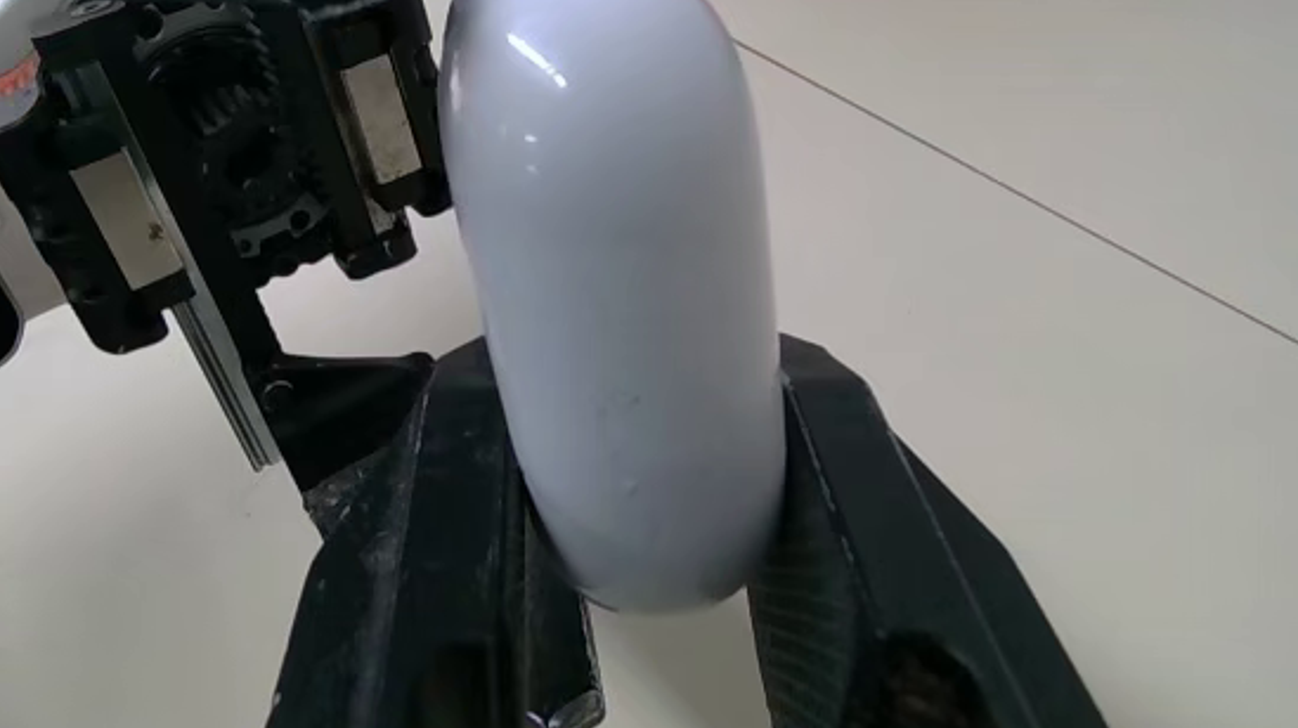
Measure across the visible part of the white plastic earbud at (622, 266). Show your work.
Physical size: about 2.1 cm
Endpoints: (480, 292), (766, 240)
Size in the image = sqrt((766 - 480)^2 + (292 - 240)^2) = 291 px
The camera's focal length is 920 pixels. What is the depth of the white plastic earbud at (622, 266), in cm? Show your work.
Distance = focal length * physical size / size in the image = 920 * 2.1 / 291 = 6.6 cm
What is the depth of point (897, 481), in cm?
6.6
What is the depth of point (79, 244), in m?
0.130
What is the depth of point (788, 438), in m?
0.074
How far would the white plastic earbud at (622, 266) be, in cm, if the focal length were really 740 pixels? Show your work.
Distance = focal length * physical size / size in the image = 740 * 2.1 / 291 = 5.3 cm
